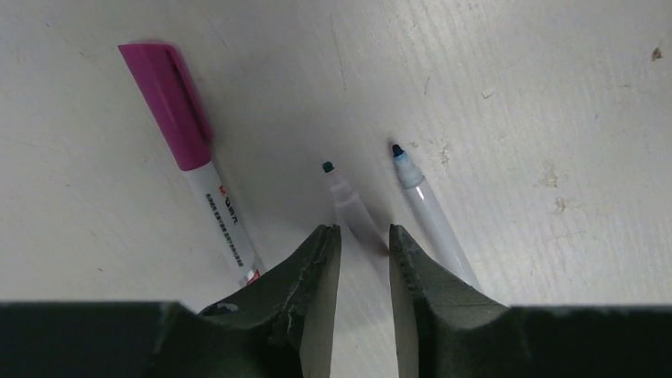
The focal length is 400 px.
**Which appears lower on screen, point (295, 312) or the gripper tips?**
In the image, point (295, 312) appears lower than the gripper tips.

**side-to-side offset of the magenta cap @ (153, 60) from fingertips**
Looks like 6.3 centimeters left.

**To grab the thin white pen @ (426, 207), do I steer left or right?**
I'm going with right.

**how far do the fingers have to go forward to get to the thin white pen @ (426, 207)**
Approx. 0.5 centimeters.

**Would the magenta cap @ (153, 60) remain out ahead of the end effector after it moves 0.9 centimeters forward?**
Yep.

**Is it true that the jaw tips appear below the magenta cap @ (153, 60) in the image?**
Yep.

